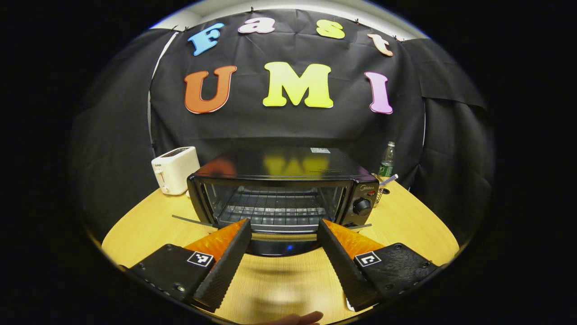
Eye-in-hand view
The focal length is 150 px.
<question>the camera and point column 195, row 119 less than 0.3m apart?</question>
<answer>No</answer>
<question>How much distance separates the camera from point column 345, row 164?</question>
<answer>0.256m</answer>
<question>what depth is point column 347, row 130 at</question>
<answer>0.621m</answer>
<question>From the camera's point of view, is point column 194, row 106 or point column 351, row 204 farther away?</question>
<answer>Point column 194, row 106</answer>
<question>Is it point column 316, row 197 or point column 204, row 188 that's closer to the camera?</question>
<answer>Point column 204, row 188</answer>
